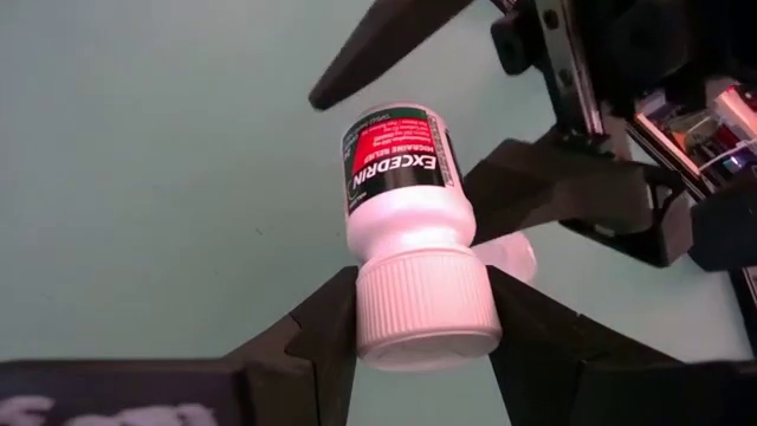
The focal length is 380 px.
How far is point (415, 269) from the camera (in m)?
0.086
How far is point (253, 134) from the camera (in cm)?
21.6
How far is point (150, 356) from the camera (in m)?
0.142
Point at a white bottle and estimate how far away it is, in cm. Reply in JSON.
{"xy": [412, 225], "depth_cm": 9.5}
